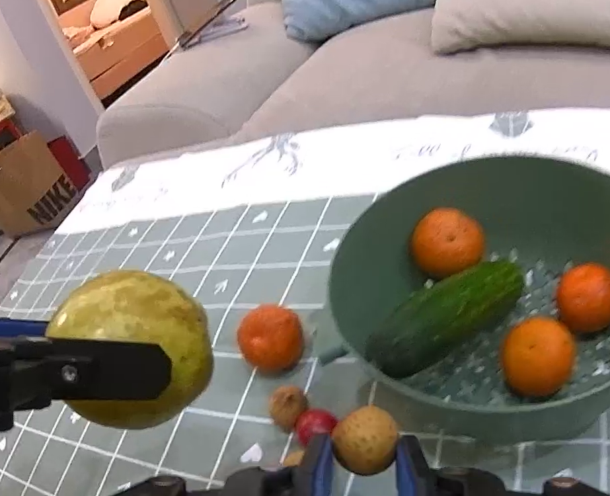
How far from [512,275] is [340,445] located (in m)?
0.20

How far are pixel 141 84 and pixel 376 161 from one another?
60.3cm

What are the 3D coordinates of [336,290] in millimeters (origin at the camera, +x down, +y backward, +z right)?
(23, -271, 17)

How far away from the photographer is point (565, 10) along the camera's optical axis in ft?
1.84

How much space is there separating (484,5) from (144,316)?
675 millimetres

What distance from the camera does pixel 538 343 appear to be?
9.62 inches

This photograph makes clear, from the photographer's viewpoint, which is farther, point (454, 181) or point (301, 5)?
point (301, 5)

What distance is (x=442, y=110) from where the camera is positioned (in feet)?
1.88

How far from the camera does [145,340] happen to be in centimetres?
16.3

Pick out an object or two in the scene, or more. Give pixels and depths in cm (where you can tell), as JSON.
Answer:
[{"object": "bowl", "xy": [505, 189], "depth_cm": 32.2}, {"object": "cucumber", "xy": [449, 318], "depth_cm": 24.0}, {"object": "longan", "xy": [366, 438], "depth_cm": 13.5}, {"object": "red fruit", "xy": [314, 424]}, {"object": "nut", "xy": [288, 405], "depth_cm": 29.3}]

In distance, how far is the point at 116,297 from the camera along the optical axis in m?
0.17

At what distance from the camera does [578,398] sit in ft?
0.55

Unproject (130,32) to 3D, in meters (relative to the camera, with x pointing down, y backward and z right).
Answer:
(-1.630, -3.293, -1.315)

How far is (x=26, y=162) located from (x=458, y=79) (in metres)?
1.78

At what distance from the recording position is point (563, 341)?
240 millimetres

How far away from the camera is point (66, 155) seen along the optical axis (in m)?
2.06

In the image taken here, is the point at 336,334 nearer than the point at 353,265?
Yes
